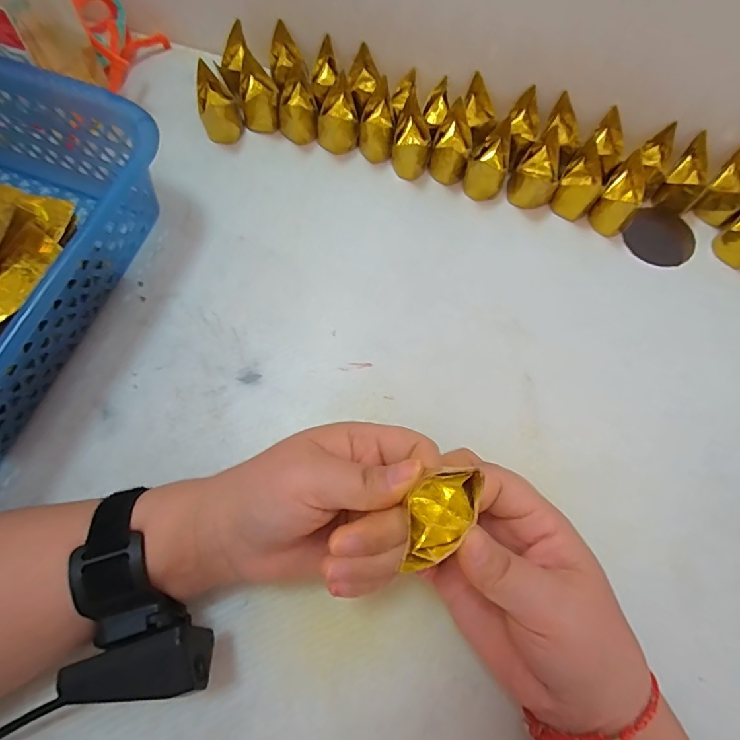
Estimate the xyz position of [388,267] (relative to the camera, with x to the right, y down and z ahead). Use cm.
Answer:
(1.5, -8.3, 36.8)

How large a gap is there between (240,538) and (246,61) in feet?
1.272

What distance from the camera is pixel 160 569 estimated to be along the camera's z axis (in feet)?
0.775

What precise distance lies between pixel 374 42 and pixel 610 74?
229 mm

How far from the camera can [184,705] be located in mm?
266

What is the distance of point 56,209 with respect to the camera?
1.058 feet

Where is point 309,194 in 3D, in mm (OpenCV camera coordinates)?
(-52, -152, 393)

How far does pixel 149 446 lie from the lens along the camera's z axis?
1.055 feet

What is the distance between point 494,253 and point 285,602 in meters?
0.304

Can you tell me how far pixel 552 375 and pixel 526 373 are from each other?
0.062 feet

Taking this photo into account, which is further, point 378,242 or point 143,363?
point 378,242

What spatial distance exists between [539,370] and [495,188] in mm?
161

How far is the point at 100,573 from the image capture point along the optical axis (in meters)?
0.227

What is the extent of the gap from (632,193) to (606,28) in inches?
7.50

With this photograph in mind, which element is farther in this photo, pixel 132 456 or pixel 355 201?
pixel 355 201

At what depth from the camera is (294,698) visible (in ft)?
0.885

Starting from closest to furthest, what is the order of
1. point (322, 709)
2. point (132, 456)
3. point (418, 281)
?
point (322, 709) → point (132, 456) → point (418, 281)

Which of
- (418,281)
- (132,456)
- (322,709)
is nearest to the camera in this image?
(322,709)

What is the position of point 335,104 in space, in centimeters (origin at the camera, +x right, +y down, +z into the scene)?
(-3.0, -23.3, 39.7)

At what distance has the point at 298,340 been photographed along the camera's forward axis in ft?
1.141

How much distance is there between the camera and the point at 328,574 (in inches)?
8.33

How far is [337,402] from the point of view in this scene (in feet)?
1.093

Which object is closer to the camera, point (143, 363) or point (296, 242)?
point (143, 363)
